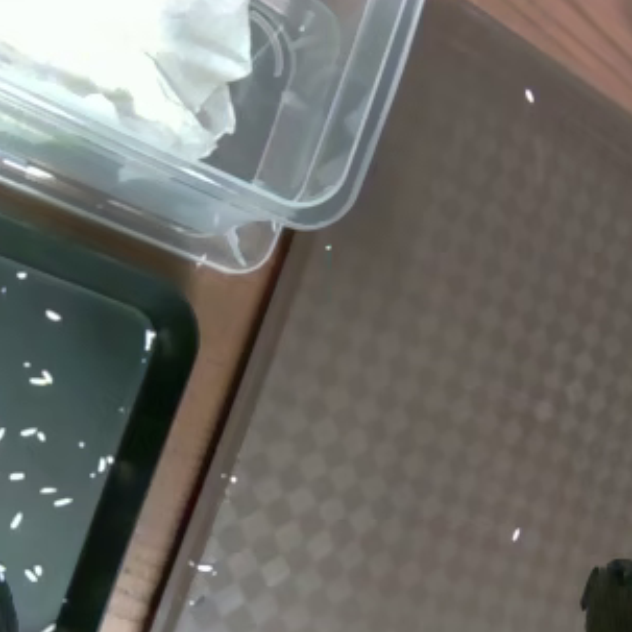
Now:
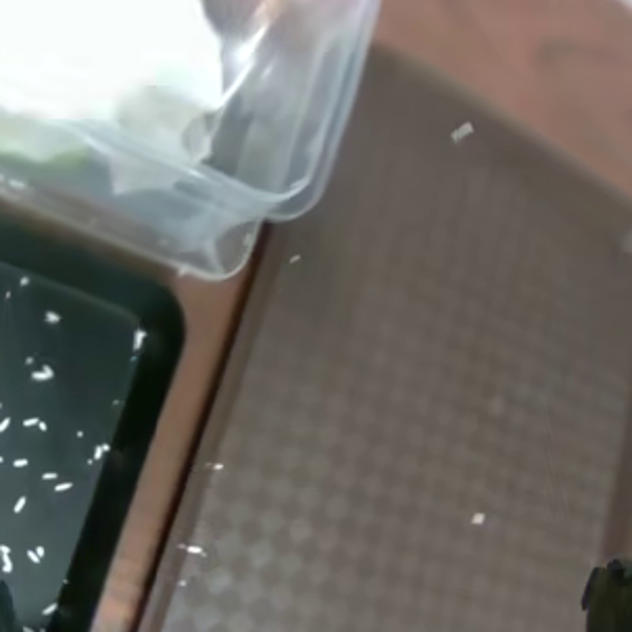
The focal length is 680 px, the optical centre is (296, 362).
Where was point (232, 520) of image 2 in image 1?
[247, 535]
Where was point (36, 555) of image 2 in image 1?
[34, 574]
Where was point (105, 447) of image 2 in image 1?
[109, 459]
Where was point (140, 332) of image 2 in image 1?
[151, 332]
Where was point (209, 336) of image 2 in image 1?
[229, 333]
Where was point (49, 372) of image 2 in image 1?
[48, 377]
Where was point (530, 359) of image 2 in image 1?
[586, 359]
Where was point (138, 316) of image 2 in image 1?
[148, 314]
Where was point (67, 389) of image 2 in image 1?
[69, 395]
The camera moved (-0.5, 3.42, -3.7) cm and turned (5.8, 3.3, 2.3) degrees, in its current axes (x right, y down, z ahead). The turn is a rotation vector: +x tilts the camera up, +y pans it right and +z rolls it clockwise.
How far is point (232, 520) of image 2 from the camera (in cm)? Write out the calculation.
Match in image 1: (247, 535)
Lens distortion: small
Corrected for the turn = (247, 535) rotated by (-5.8, -3.3, -2.3) degrees = (214, 614)
Parallax in y = 614 - 520 = 94 px
Pixels from centre = 614 - 362 = 252 px
Depth = (focal length * move down - pixels from centre * move ahead) / parallax = (680 * 3.42 - 252 * (-3.7)) / 94 = (2325.6 - (-932.4)) / 94 = 3258 / 94 = 34.7 cm
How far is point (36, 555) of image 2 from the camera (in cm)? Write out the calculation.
Match in image 1: (34, 574)
Lens distortion: small
Corrected for the turn = (34, 574) rotated by (-5.8, -3.3, -2.3) degrees = (-13, 671)
Parallax in y = 671 - 555 = 116 px
Pixels from centre = 671 - 362 = 309 px
Depth = (focal length * move down - pixels from centre * move ahead) / parallax = (680 * 3.42 - 309 * (-3.7)) / 116 = (2325.6 - (-1143.3)) / 116 = 3468.9 / 116 = 29.9 cm
